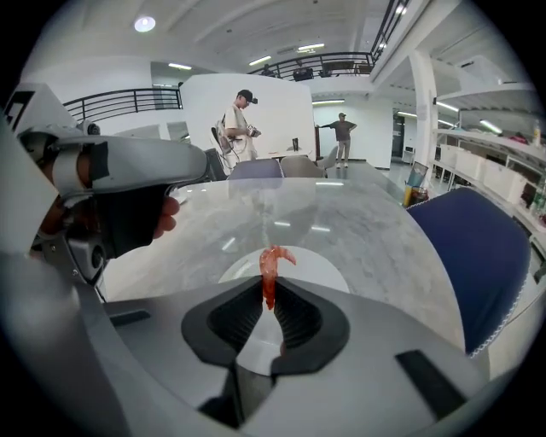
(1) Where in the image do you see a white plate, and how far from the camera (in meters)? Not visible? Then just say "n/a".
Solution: [321, 274], 0.16 m
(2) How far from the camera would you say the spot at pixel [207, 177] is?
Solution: That's 3.31 m.
